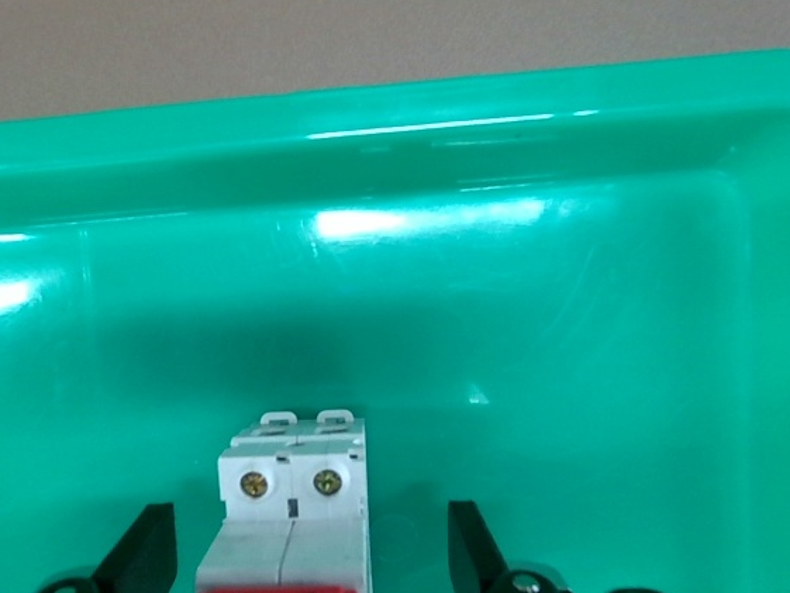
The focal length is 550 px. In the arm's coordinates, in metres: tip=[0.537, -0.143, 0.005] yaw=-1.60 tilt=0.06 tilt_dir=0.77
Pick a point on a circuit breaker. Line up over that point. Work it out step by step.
Circuit breaker: at (290, 537)
Going straight down, the gripper lands at: (311, 518)
Offset right in the picture ≈ 0.000 m
Offset up in the picture ≈ 0.012 m (measured parallel to the ground, though from here the point appears below the landing spot)
Picture right, in the arm's axes = (cos(yaw), sin(yaw)) = (cos(-1.60), sin(-1.60)) = (-0.029, -1.000)
Picture up, in the arm's axes = (-sin(yaw), cos(yaw)) = (1.000, -0.029)
Move = offset right * picture right + offset up * picture up = 0.000 * (-0.029, -1.000) + 0.012 * (1.000, -0.029) = (0.012, 0.000) m
Target = tip + move = (0.537, -0.143) + (0.012, 0.000) = (0.549, -0.143) m
Distance to move = sqrt(0.012^2 + 0.000^2) = 0.012 m
Lined up before the move (within 0.02 m)? 0.012 < 0.02, so yes
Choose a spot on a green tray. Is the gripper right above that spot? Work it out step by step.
Green tray: at (527, 334)
Going straight down, the gripper lands at: (311, 518)
Offset right in the picture ≈ 0.066 m
Offset up in the picture ≈ 0.054 m
Picture right, in the arm's axes = (cos(yaw), sin(yaw)) = (cos(-1.60), sin(-1.60)) = (-0.029, -1.000)
Picture up, in the arm's axes = (-sin(yaw), cos(yaw)) = (1.000, -0.029)
Move = offset right * picture right + offset up * picture up = 0.066 * (-0.029, -1.000) + 0.054 * (1.000, -0.029) = (0.052, -0.068) m
Target = tip + move = (0.537, -0.143) + (0.052, -0.068) = (0.589, -0.211) m
Distance to move = sqrt(0.052^2 + (-0.068)^2) = 0.086 m
Lined up (within 0.02 m)? 0.086 >= 0.02, so no
